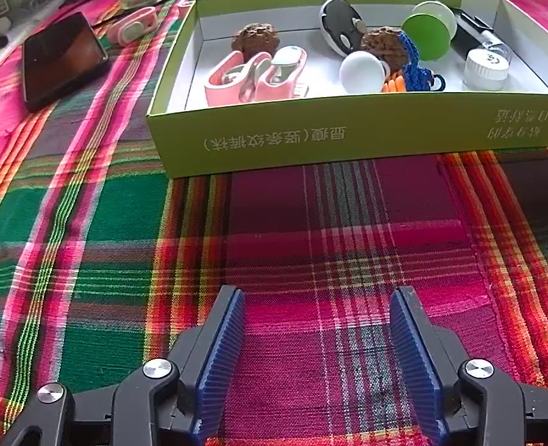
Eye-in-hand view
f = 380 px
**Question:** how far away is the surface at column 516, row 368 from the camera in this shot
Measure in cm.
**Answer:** About 10.2 centimeters.

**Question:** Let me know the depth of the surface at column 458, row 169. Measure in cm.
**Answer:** About 15.7 centimeters.

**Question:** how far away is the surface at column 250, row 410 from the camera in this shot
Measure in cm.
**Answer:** About 10.8 centimeters.

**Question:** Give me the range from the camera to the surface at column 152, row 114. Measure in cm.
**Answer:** About 14.4 centimeters.

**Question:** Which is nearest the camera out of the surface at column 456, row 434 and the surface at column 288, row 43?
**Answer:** The surface at column 456, row 434.

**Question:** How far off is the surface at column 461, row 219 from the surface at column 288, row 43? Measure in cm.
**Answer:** About 17.0 centimeters.

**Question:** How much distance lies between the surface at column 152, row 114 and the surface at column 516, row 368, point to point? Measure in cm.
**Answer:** About 16.8 centimeters.

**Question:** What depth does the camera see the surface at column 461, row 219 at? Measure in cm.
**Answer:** About 14.1 centimeters.

